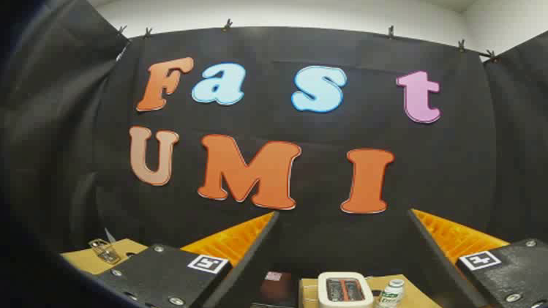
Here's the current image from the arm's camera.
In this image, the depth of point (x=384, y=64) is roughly 83 cm.
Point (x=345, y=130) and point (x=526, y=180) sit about 81 cm from each other.
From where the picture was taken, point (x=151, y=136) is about 94 cm away.
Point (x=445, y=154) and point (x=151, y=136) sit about 120 cm from each other.
